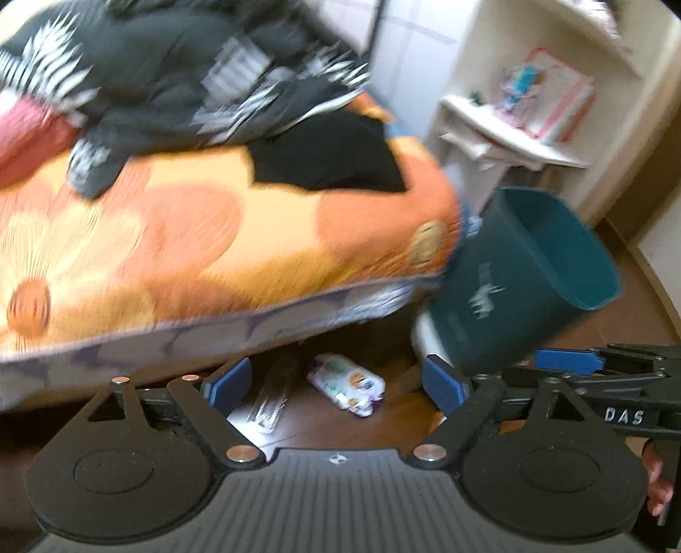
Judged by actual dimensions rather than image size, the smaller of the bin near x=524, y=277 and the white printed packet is the white printed packet.
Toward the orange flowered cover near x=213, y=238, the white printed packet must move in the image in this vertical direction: up.
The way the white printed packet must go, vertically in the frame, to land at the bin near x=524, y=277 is up.
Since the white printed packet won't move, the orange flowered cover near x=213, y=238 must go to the right in the image to meet it.
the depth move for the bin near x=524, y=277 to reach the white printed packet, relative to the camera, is farther
